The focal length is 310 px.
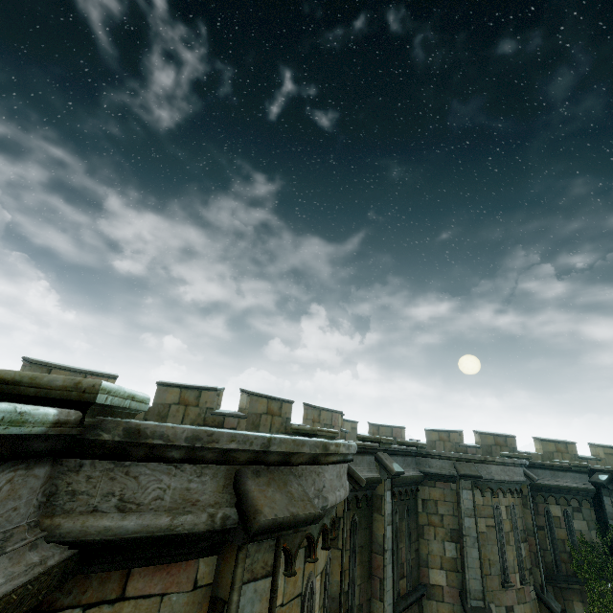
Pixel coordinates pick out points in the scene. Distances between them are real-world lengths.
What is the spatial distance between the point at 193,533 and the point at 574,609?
1935 centimetres

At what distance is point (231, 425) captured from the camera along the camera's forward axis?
10438 millimetres

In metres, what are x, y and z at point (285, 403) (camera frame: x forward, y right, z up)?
(12.46, -0.84, -3.95)

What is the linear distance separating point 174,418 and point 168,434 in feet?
30.1

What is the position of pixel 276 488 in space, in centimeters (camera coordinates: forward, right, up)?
(311, -31, -184)

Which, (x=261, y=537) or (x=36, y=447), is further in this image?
(x=261, y=537)

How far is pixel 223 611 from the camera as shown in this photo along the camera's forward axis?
2.68 metres

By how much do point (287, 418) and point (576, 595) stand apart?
14703 mm

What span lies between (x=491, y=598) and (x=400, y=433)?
1051cm

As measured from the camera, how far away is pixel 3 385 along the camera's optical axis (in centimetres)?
221

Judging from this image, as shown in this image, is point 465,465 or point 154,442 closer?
point 154,442

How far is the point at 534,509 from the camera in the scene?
14.4 m

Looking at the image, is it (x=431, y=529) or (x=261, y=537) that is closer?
(x=261, y=537)

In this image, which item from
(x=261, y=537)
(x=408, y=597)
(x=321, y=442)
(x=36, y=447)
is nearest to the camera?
(x=36, y=447)

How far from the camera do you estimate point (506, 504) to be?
12.4m

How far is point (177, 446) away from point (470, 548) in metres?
13.3

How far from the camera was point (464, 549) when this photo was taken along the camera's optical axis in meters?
11.0

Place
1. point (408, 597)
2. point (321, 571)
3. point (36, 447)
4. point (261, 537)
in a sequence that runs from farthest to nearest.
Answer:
1. point (408, 597)
2. point (321, 571)
3. point (261, 537)
4. point (36, 447)

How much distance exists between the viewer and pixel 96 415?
2.38 meters

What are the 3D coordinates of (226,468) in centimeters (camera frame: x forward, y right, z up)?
(296, -77, -157)

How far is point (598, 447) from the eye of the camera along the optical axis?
19266 mm

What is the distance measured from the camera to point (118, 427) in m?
2.40

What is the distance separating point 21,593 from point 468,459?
13908mm
